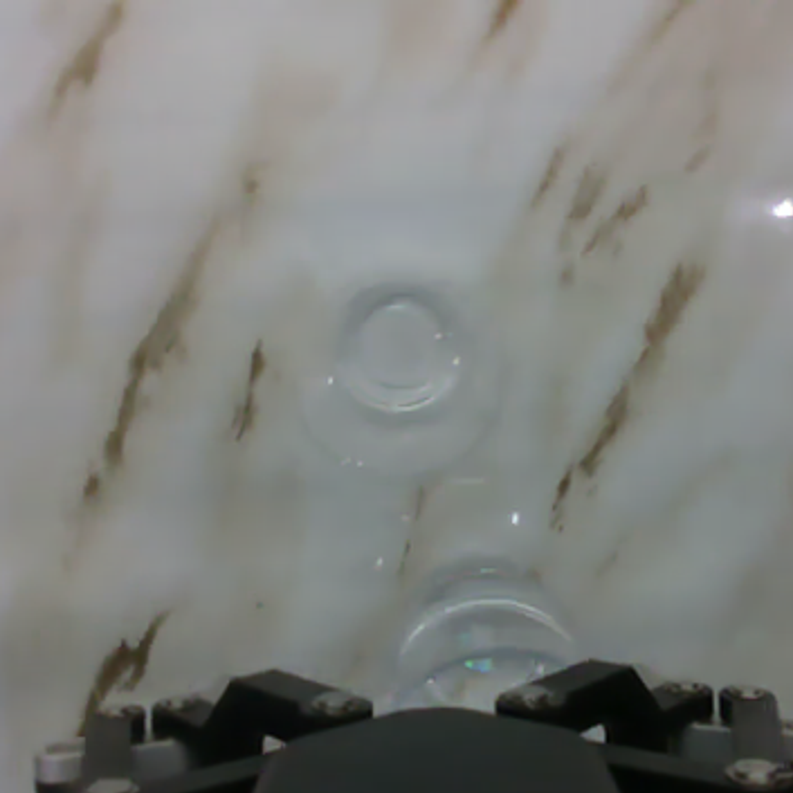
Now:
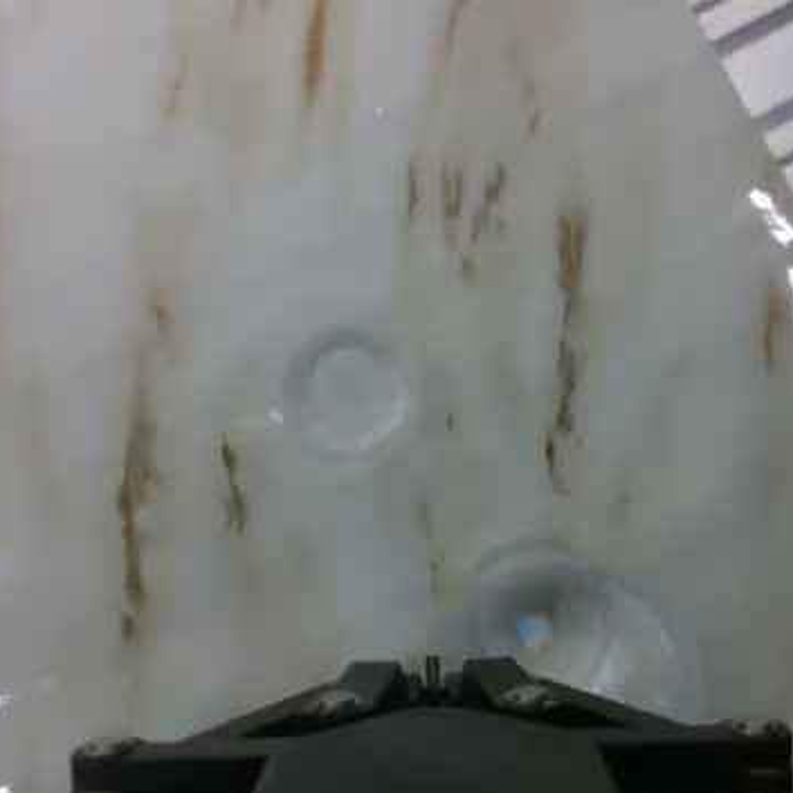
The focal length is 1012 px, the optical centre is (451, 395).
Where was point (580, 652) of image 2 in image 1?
out of view
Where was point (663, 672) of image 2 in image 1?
out of view
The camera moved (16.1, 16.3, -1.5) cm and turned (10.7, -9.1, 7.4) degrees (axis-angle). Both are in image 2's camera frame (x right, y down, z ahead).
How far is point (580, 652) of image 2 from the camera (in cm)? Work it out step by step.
Same point in image 1: out of view, so can't triangulate
Depth by eye ≈ 42.1 cm
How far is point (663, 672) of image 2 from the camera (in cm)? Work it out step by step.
Same point in image 1: out of view, so can't triangulate
Depth by eye ≈ 41.5 cm
